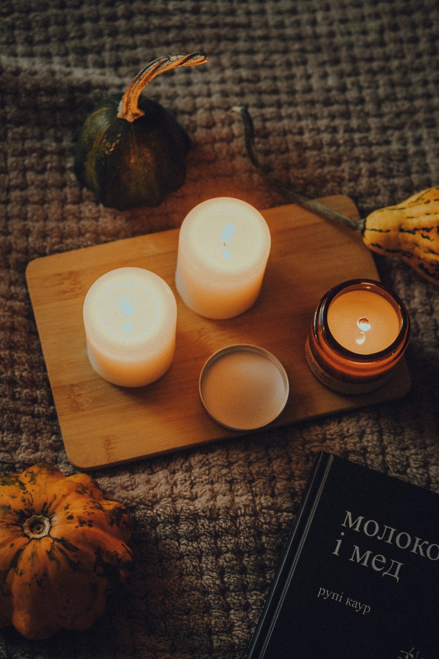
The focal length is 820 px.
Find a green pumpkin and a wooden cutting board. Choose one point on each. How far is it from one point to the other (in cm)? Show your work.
Green pumpkin: pixel (134, 145), depth ≈ 62.8 cm
Wooden cutting board: pixel (197, 338), depth ≈ 64.6 cm
Difference in the image plane ≈ 15.6 cm
Depth difference = 64.6 - 62.8 = 1.8 cm
Distance = sqrt(difference in the image plane^2 + depth difference^2) = sqrt(15.6^2 + 1.8^2) = 15.7 cm
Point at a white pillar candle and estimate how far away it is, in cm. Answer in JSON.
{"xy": [221, 258], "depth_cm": 61.7}
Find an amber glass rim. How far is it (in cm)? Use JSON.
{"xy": [366, 286], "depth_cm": 61.3}
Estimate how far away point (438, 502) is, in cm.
58.9
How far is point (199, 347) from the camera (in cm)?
64.3
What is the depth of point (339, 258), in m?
0.67
